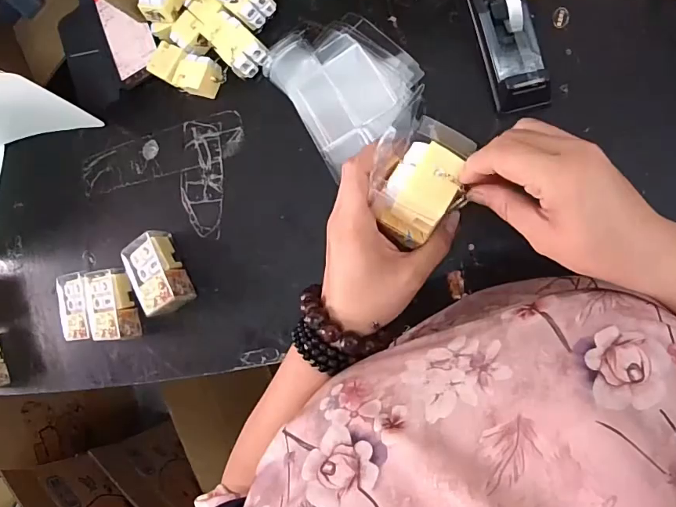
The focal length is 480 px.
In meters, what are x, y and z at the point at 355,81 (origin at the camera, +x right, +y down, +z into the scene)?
(0.016, -0.185, 0.497)

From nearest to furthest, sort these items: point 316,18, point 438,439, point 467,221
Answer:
point 438,439, point 467,221, point 316,18

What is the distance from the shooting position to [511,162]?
0.246 meters

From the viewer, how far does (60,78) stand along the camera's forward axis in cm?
73.0

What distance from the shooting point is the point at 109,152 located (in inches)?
24.14

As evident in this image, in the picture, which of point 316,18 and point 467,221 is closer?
point 467,221

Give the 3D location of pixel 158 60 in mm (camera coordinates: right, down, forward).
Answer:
(-234, -236, 544)

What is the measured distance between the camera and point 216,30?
1.684 feet

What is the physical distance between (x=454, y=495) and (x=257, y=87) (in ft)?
1.578

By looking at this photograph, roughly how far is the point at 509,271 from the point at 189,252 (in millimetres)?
367

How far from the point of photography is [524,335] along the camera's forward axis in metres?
0.258

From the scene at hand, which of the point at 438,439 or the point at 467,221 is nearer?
the point at 438,439

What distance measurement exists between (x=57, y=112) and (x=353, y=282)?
537mm

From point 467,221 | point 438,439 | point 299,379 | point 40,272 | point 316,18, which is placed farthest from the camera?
point 40,272

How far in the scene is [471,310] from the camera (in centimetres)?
39.4

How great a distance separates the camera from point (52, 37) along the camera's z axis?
25.27 inches

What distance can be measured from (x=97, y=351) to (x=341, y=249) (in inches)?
18.19

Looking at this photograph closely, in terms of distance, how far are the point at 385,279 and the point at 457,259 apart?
17.6 centimetres

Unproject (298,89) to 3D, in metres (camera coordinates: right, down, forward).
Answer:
(-0.047, -0.182, 0.517)

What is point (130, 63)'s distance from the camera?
58.1 centimetres

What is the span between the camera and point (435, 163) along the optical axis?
0.293 m

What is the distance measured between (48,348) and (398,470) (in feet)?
2.059
